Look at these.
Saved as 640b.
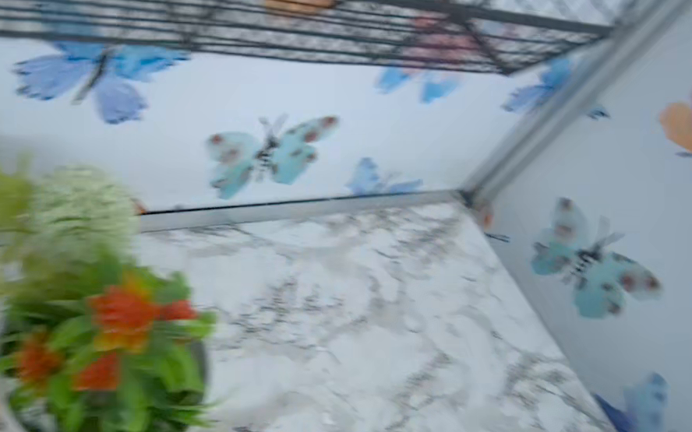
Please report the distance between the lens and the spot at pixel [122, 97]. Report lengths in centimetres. 41.9 cm
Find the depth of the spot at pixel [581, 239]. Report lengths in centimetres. 75.8 cm
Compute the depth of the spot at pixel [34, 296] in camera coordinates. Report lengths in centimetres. 25.6 cm
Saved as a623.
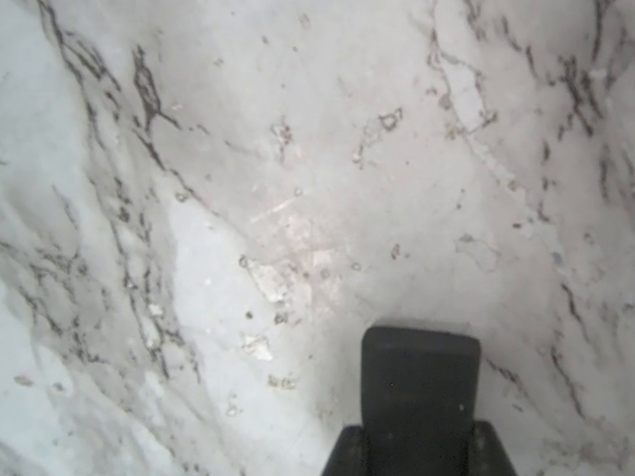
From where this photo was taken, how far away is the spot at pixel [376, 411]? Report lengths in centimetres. 9.3 cm
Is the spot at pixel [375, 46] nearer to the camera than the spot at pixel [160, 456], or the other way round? the spot at pixel [375, 46]
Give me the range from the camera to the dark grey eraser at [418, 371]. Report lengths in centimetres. 8.9 cm
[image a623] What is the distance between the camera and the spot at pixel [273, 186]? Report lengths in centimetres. 9.8 cm
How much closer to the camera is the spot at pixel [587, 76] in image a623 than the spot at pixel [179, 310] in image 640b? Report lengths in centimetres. 15.3 cm
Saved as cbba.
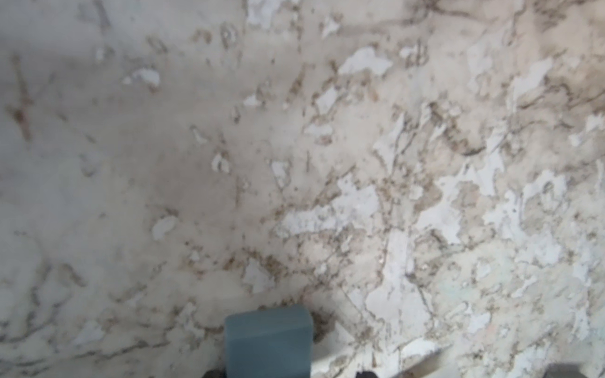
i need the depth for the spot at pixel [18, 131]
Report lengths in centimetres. 6.7 cm
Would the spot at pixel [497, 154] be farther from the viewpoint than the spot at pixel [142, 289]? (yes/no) yes
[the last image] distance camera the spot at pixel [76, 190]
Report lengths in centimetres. 7.4 cm
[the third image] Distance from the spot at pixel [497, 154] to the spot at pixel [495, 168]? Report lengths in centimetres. 0.5 cm
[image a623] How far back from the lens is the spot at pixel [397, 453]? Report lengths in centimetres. 9.3 cm
